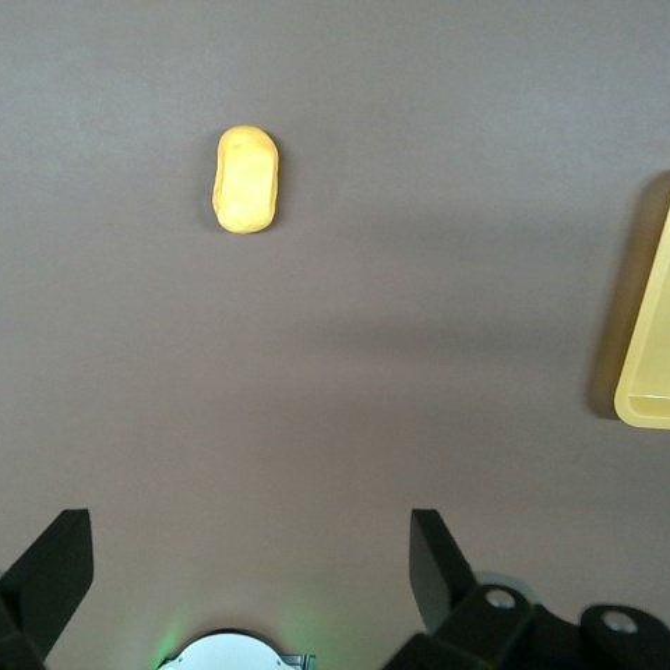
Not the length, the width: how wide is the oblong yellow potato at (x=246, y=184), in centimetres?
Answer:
5.3 centimetres wide.
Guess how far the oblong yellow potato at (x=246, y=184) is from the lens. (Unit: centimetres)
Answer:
The oblong yellow potato at (x=246, y=184) sits about 46.4 centimetres away.
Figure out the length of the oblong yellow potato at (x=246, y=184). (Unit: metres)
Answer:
Somewhere around 0.089 metres.
